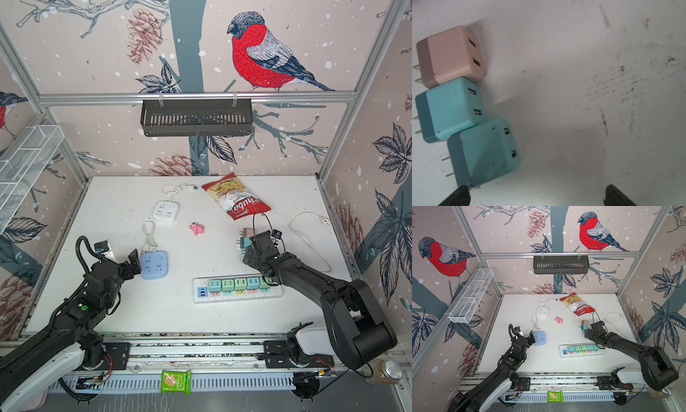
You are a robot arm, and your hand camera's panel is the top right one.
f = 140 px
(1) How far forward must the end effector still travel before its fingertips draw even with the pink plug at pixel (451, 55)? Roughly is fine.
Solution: 6 centimetres
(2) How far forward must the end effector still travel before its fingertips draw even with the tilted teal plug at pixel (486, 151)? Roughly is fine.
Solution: 2 centimetres
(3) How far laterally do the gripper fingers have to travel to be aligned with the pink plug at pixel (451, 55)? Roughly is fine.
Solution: 7 centimetres left
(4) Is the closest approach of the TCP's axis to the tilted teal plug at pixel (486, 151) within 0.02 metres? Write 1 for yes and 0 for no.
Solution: 0
